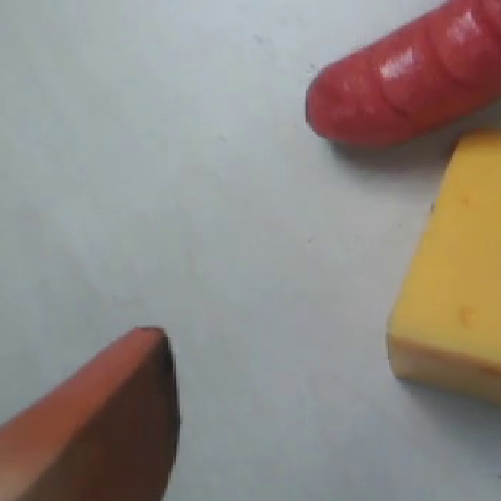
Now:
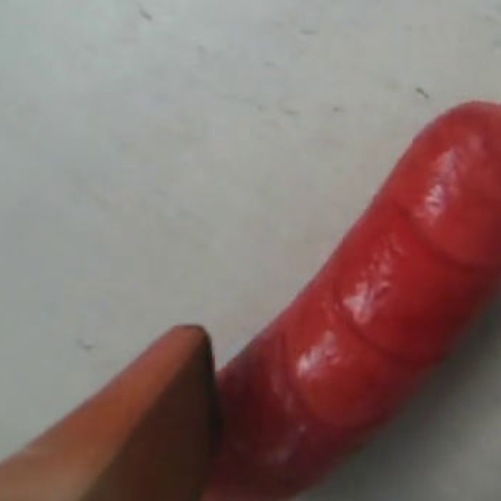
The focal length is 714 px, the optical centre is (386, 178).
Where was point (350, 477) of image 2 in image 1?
[437, 180]
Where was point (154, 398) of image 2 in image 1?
on the gripper
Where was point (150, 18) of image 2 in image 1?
out of view
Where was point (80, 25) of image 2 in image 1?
out of view
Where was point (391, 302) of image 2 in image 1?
out of view
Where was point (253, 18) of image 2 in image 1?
out of view
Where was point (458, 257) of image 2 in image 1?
out of view
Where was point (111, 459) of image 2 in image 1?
on the gripper
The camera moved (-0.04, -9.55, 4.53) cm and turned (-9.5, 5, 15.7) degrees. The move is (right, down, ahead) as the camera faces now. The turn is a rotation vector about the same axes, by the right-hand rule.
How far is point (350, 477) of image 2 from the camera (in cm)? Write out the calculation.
Match in image 1: (437, 180)
Lens distortion: small
With the camera's turn undone = (437, 180) rotated by (9.5, -5, -15.7) degrees = (358, 57)
Shift in y = 57 - 477 = -420 px
Pixels from centre = 57 - 178 = -121 px
Depth = (focal length * move down - pixels from centre * move ahead) / shift = (714 * (-9.55) - (-121) * 4.53) / (-420) = (-6818.7 - (-548.13)) / (-420) = -6270.57 / (-420) = 14.9 cm
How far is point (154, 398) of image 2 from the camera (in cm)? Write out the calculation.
Match in image 1: it moves with the camera, so can't triangulate
Estimated depth ≈ 9.1 cm
